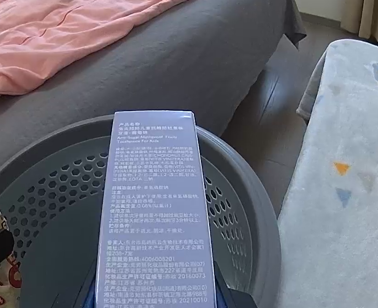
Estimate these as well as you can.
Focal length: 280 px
> How far is the long lilac toothpaste box @ (155,257) from where the picture was taken, in cm? Digits only.
9.7
> Give an estimate of the distance between the surface at (342,173) and the long lilac toothpaste box @ (155,257). Use cm. Digits only.
18.1
> I want to know how far the surface at (338,193) is from the camera. Use cm. Digits only.
19.5
> Check the photo: how much farther is the surface at (286,63) than the surface at (247,221), in cm? Digits only.
110.3
> need distance the surface at (16,203) to the surface at (338,193)
Use cm. Digits only.
29.6
> what's the real distance the surface at (286,63) to the surface at (20,248)
Use cm. Digits only.
134.8
> how much deeper in the frame is the surface at (20,248) than the surface at (342,173)
Use cm. Digits only.
4.0
